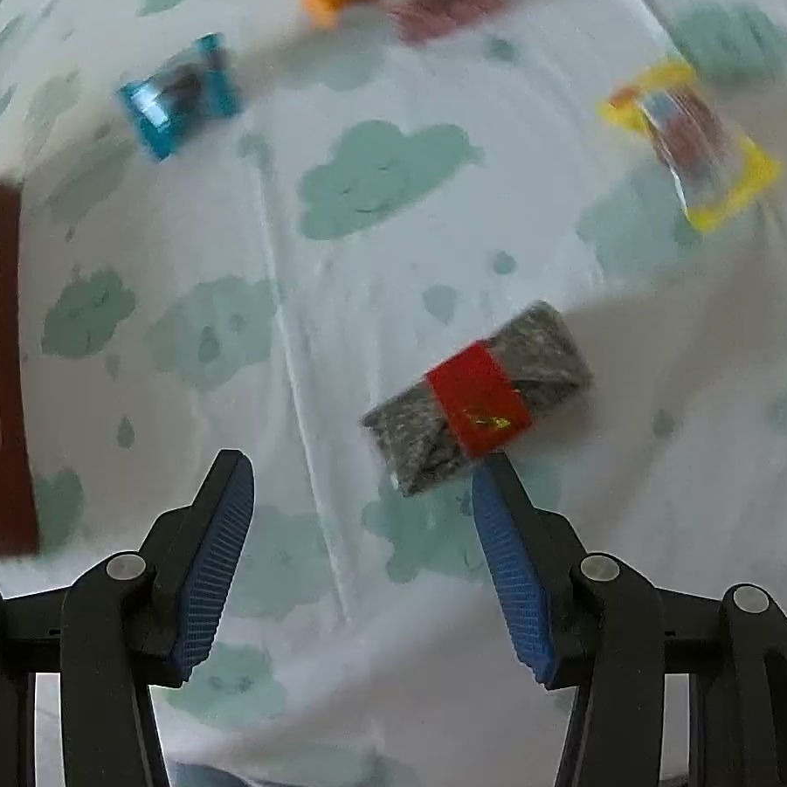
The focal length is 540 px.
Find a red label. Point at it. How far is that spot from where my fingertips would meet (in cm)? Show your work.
Where the fingertips would meet: pixel (363, 472), depth ≈ 12.9 cm
Red label: pixel (476, 396), depth ≈ 13.4 cm
Ahead = object depth - fingertip depth = 13.4 - 12.9 = 0.5 cm
Right of the fingertips ≈ 2.9 cm
Down from the fingertips ≈ -1.8 cm
Straight-line distance = √(ahead² + right² + down²) = √(0.5² + 2.9² + (-1.8)²) = 3.4 cm
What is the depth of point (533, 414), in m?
0.129
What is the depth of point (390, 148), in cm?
19.9
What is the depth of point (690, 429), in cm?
14.2
